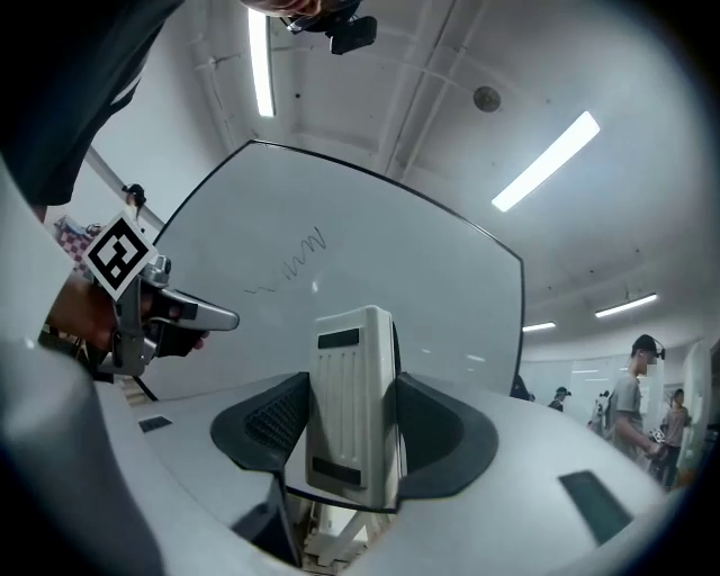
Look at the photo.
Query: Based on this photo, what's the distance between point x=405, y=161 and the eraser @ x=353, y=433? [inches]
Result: 101 inches
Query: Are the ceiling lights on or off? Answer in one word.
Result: On
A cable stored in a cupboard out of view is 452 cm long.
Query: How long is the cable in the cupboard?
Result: The cable is 452 cm long.
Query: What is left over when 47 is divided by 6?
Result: The remainder is 5.
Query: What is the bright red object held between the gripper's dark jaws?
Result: It's off-white, not red.
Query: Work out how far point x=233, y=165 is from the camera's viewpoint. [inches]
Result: 18 inches
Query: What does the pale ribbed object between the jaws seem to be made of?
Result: It seems to be made mostly of plastic.
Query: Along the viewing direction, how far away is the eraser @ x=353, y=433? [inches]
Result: 3 inches
